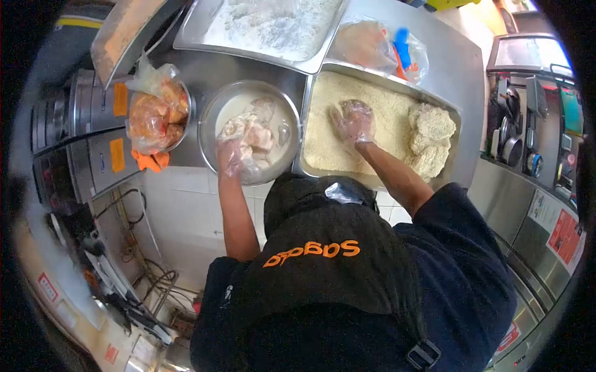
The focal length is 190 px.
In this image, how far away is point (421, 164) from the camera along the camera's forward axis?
48.8 cm

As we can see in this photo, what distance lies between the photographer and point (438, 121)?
42.5cm

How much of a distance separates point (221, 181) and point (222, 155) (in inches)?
2.22

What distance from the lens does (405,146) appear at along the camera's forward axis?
0.55 m

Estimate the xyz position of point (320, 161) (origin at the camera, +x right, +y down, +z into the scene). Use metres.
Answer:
(0.058, -0.063, 0.551)

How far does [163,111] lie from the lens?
0.40 meters

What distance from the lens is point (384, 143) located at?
56.0 cm

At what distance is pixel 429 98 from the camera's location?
0.47 meters

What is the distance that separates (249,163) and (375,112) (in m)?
0.40

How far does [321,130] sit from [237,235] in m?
0.35

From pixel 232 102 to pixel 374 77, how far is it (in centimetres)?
42.6

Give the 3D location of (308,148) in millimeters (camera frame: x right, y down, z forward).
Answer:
(22, -97, 534)

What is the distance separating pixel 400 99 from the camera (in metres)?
0.50

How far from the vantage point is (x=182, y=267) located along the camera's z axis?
180.2 cm

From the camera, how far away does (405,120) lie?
523 mm

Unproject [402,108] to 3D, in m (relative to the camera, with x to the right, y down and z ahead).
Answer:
(0.325, -0.241, 0.513)
